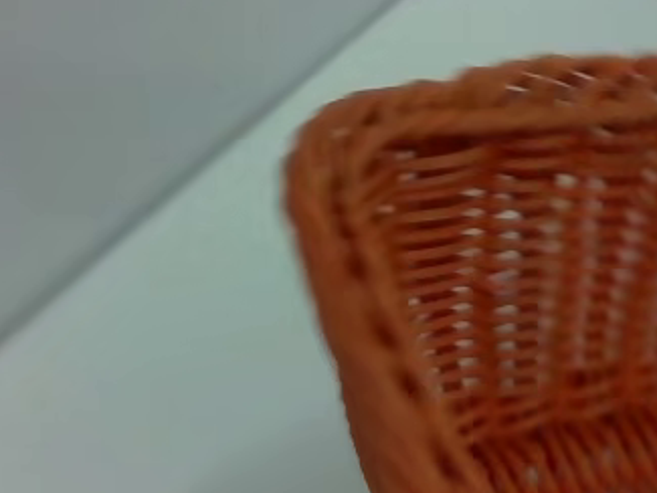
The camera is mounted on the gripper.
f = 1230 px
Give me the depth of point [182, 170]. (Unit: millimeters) That's 460 millimeters.
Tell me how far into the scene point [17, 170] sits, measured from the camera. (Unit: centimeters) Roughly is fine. Roughly 42 centimeters.
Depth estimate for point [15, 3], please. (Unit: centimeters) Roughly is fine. Depth: 38 centimeters.
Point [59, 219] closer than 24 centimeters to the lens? no
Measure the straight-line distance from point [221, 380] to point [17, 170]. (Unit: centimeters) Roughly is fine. 10 centimeters or so.
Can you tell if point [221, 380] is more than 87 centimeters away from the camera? no
